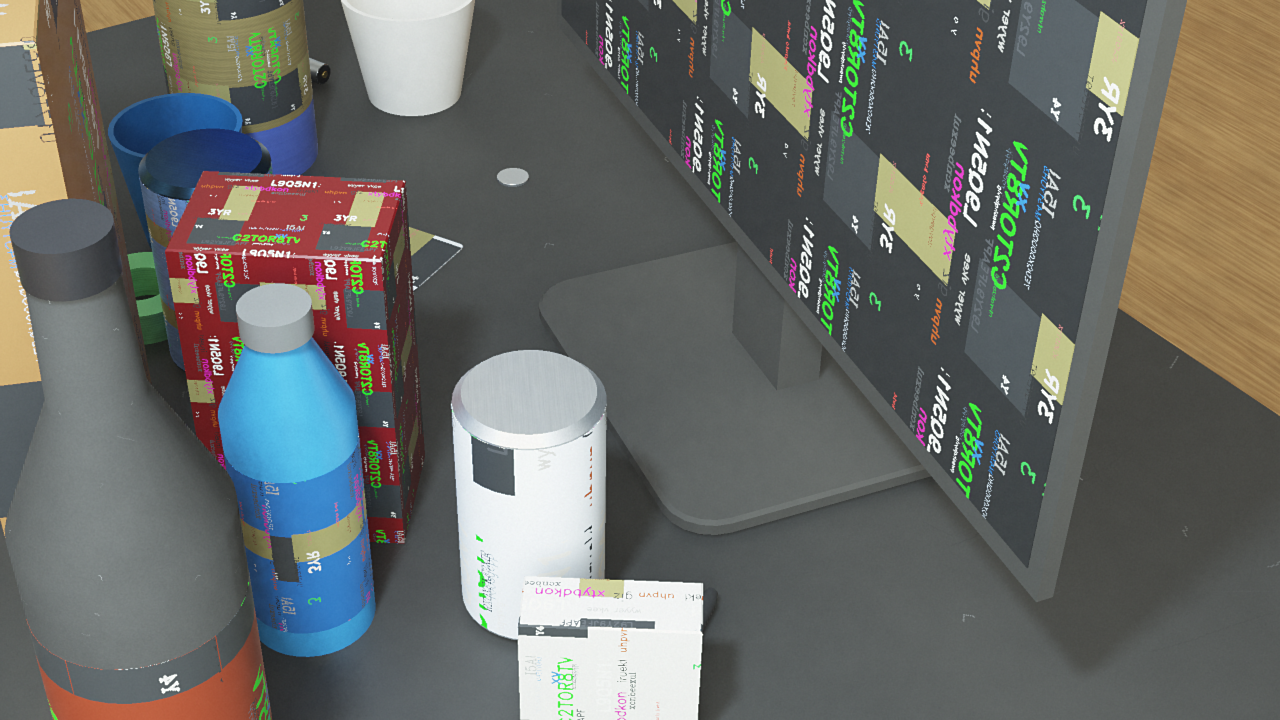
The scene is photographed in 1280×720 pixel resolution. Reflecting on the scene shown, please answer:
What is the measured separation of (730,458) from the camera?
2.957 feet

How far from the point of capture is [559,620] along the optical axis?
2.389 ft

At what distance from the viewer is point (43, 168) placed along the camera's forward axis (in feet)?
2.093

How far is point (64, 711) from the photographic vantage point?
61.9 cm

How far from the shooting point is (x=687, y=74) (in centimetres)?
93.5

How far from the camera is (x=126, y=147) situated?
103.6 cm

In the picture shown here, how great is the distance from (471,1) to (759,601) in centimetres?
49.7

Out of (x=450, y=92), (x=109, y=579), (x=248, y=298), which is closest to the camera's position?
(x=109, y=579)

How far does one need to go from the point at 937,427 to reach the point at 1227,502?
0.217 m

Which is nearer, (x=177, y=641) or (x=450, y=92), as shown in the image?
(x=177, y=641)

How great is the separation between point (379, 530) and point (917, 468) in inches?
10.58

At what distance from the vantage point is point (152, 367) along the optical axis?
967 mm

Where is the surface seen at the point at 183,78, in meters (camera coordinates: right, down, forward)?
(-0.273, -0.168, 1.070)

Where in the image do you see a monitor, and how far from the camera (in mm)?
(886, 240), 771 mm

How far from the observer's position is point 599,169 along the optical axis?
113.7 centimetres

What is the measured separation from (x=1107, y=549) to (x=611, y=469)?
247 millimetres

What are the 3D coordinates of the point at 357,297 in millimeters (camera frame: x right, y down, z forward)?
(-122, -27, 773)

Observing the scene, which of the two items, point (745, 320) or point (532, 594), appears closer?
point (532, 594)

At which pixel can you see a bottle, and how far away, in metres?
[297,479], 0.739 metres
